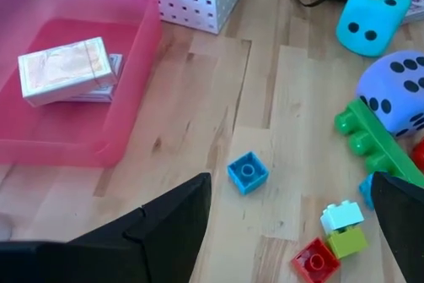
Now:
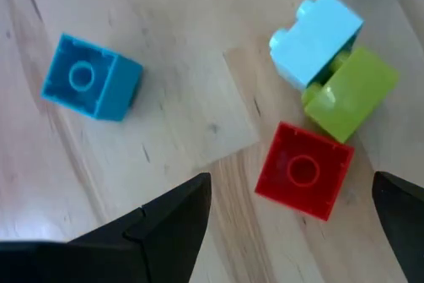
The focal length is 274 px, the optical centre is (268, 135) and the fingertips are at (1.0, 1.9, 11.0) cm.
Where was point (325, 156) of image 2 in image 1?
[328, 260]
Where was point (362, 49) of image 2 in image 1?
[359, 229]
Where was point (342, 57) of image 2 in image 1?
[351, 227]
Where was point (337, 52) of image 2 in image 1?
[350, 224]
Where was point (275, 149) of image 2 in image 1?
[309, 246]
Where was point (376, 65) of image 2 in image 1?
[362, 237]
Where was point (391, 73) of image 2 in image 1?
[366, 243]
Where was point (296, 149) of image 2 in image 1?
[318, 251]
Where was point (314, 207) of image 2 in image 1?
[315, 280]
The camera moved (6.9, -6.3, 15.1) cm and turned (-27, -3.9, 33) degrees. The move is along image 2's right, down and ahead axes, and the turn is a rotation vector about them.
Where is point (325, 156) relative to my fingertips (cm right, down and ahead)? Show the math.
Match in image 1: (328, 260)
Lens distortion: small
Corrected for the turn = (328, 260) rotated by (27, 3.9, -33) degrees = (364, 76)
Shift in y = 76 - 156 = -80 px
Pixels from centre = 76 - 135 = -59 px
Depth = (focal length × move down - pixels from centre × move ahead) / shift = (274 × (-6.3) - (-59) × 15.1) / (-80) = (-1726.2 - (-890.9)) / (-80) = -835.3 / (-80) = 10.4 cm
Right of the camera = (x - centre x) × depth / focal length = (325 - 268) × 10.4 / 274 = 2.2 cm
Down from the camera = (y - centre y) × depth / focal length = (156 - 135) × 10.4 / 274 = 0.8 cm
From the fingertips = (right, down, depth) - fingertips = (2.2, 0.8, 10.4) - (1.0, 1.9, 11.0) = (1.2, -1.1, -0.6) cm
Between the fingers? maybe
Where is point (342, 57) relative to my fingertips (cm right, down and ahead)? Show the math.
Match in image 1: (351, 227)
Lens distortion: small
Corrected for the turn = (351, 227) rotated by (27, 3.9, -33) degrees = (372, 35)
Shift in x = 372 - 342 = 30 px
Pixels from centre = 372 - 268 = 104 px
Depth = (focal length × move right - pixels from centre × move ahead) / shift = (274 × 6.9 - 104 × 15.1) / 30 = (1890.6 - 1570.4) / 30 = 320.2 / 30 = 10.7 cm
Right of the camera = (x - centre x) × depth / focal length = (342 - 268) × 10.7 / 274 = 2.9 cm
Down from the camera = (y - centre y) × depth / focal length = (57 - 135) × 10.7 / 274 = -3.0 cm
From the fingertips = (right, down, depth) - fingertips = (2.9, -3.0, 10.7) - (1.0, 1.9, 11.0) = (1.9, -4.9, -0.3) cm
Between the fingers? no
